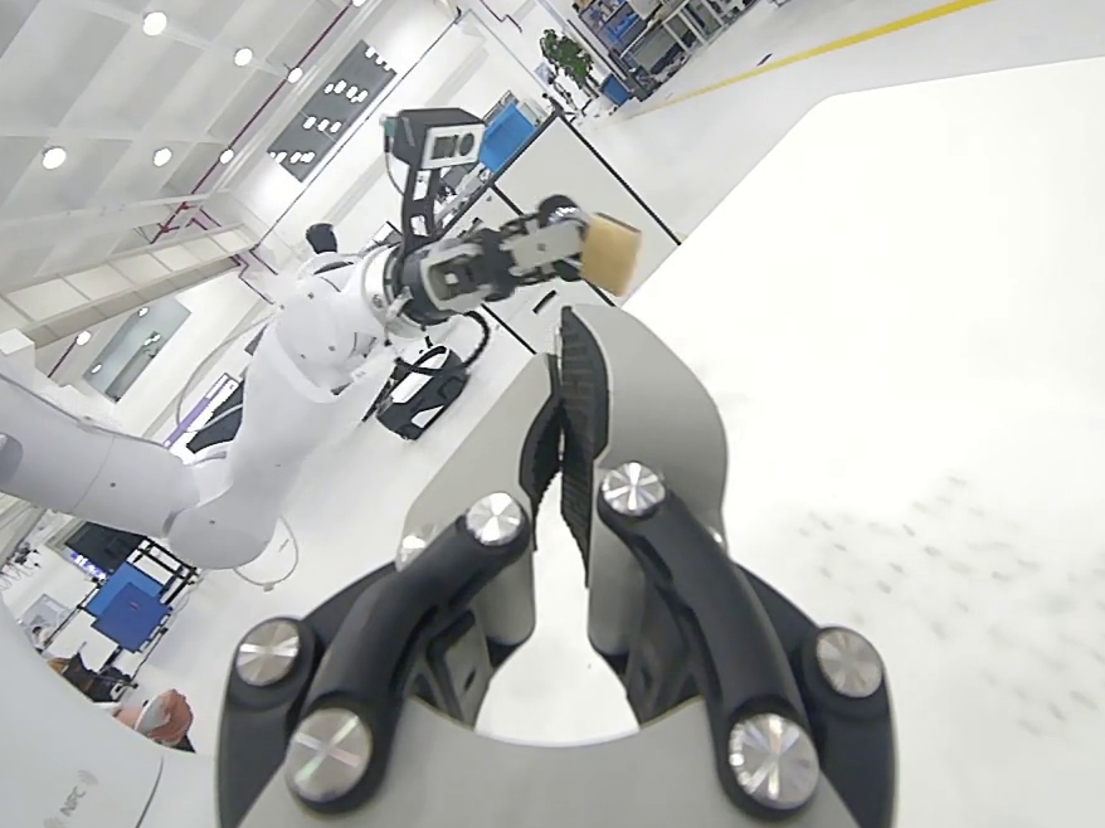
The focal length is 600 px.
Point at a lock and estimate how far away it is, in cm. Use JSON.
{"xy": [612, 254], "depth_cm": 37.2}
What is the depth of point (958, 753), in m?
0.192
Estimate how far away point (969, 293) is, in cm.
32.9
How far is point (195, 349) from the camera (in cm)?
576.1
